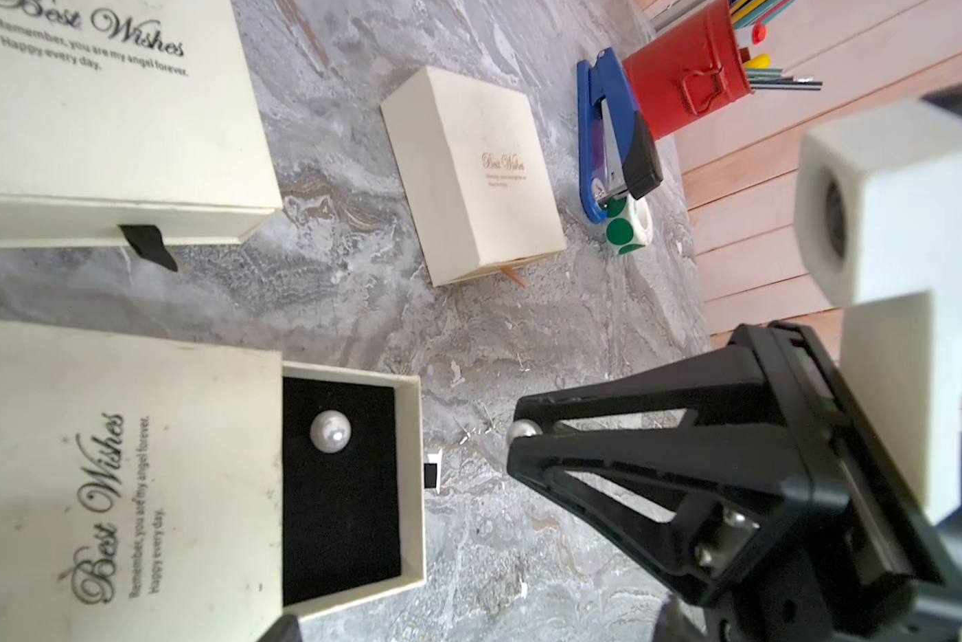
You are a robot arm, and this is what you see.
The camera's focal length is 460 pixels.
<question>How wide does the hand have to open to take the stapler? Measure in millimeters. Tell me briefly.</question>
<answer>57 millimeters wide.</answer>
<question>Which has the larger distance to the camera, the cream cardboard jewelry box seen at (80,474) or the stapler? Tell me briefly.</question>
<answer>the stapler</answer>
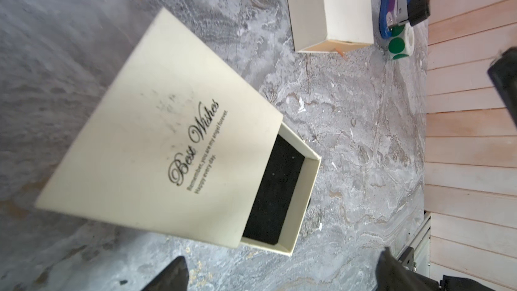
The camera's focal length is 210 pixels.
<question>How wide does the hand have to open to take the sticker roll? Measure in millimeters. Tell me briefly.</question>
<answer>47 millimeters wide.</answer>
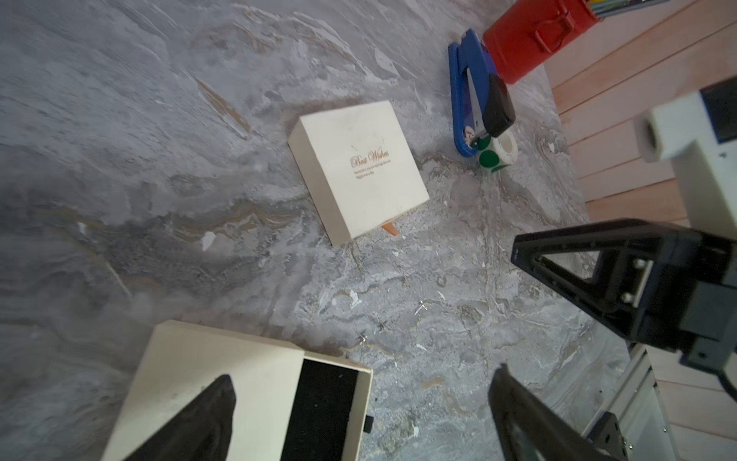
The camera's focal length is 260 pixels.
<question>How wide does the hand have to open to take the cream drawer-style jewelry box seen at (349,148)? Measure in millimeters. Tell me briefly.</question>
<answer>94 millimeters wide.</answer>
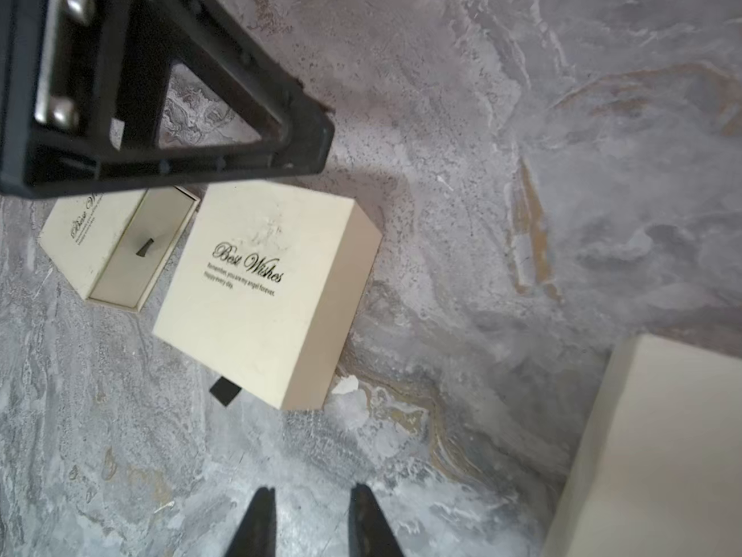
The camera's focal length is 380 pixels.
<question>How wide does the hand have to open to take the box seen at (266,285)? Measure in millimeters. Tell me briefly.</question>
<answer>84 millimeters wide.</answer>
